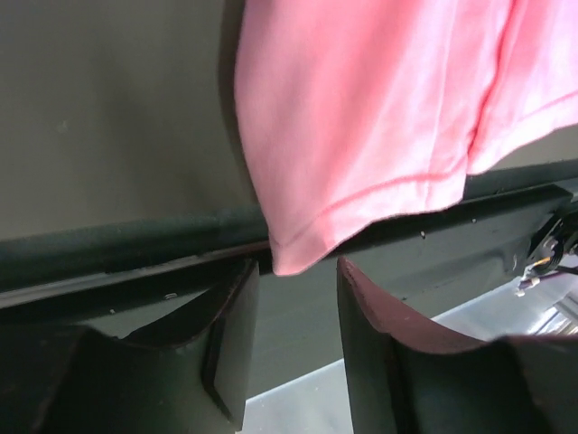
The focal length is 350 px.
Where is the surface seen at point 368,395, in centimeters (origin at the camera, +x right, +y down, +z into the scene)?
(1.6, 3.8, 7.5)

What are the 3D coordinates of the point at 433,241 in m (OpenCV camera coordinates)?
(0.090, 0.016, 0.226)

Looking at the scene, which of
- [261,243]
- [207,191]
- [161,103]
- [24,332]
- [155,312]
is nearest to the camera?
[24,332]

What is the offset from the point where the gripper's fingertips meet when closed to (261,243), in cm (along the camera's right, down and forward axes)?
(-1.6, -0.7, 1.5)

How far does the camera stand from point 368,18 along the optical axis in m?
0.10

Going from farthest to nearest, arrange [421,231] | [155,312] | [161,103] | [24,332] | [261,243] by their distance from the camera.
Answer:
[421,231] > [261,243] > [155,312] > [161,103] > [24,332]

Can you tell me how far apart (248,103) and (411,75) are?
5.7cm

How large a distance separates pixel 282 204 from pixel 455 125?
8.7 cm

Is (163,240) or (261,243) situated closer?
(163,240)

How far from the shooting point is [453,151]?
155 mm

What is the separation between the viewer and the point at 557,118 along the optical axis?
0.19 m

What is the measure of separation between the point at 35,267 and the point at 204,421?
0.08m

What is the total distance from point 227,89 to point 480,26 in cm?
9.5

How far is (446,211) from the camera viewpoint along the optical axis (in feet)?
0.76

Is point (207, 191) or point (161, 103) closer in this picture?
point (161, 103)

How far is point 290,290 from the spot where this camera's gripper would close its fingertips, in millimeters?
33

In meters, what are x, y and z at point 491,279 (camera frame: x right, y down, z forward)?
(0.196, 0.062, 0.347)

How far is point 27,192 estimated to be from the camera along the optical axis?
89mm

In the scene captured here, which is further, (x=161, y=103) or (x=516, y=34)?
(x=516, y=34)

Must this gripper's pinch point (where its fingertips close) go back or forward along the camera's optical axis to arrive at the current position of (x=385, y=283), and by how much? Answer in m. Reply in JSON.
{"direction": "forward", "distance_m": 0.078}

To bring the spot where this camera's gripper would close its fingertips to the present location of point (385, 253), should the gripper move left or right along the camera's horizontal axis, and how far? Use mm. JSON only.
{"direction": "right", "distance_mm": 52}

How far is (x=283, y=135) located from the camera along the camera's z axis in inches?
4.31

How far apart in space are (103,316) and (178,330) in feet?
0.23

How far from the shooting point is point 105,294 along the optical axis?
12.8 cm

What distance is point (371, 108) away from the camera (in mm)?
115

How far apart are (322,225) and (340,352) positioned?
0.16 metres

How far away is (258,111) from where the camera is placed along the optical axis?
10.2cm
